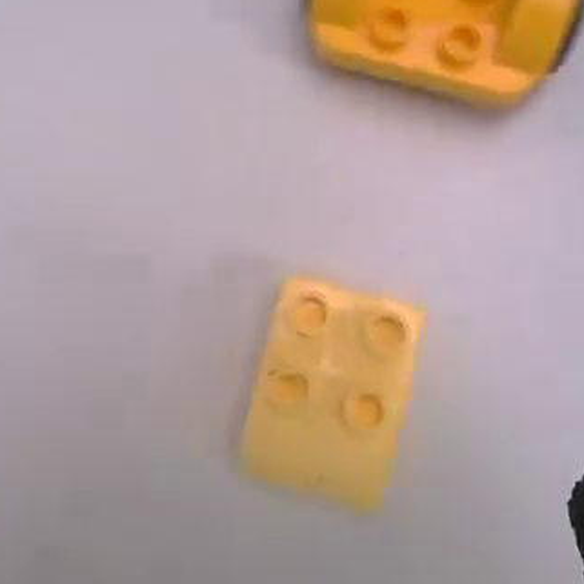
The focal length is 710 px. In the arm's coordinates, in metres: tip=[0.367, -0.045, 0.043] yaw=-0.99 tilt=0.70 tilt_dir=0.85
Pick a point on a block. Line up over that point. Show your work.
Block: at (332, 392)
Spot straight below the gripper: (286, 451)
Gap right in the picture ≈ 0.010 m
Gap up in the picture ≈ 0.013 m
Picture right, in the arm's axes = (cos(yaw), sin(yaw)) = (cos(-0.99), sin(-0.99)) = (0.549, -0.836)
Picture up, in the arm's axes = (-sin(yaw), cos(yaw)) = (0.836, 0.549)
Move = gap right · picture right + gap up · picture up = 0.010 · (0.549, -0.836) + 0.013 · (0.836, 0.549) = (0.016, -0.001) m
Target = tip + move = (0.367, -0.045) + (0.016, -0.001) = (0.383, -0.046) m
Length of the move = √(0.016² + (-0.001)²) = 0.016 m
Lined up before moving (within 0.02 m)? 0.016 < 0.02, so yes
